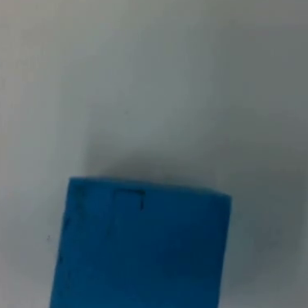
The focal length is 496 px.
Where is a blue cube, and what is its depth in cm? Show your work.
Position in the image: (137, 266)
Edges: (58, 257), (221, 279)
Size in the image = sqrt((221 - 58)^2 + (279 - 257)^2) = 164 px
Real size: about 4.6 cm
Distance = focal length * real size / size in the image = 496 * 4.6 / 164 = 13.9 cm
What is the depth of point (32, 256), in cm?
19.4
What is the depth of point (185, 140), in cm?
19.4
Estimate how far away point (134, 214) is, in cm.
14.1
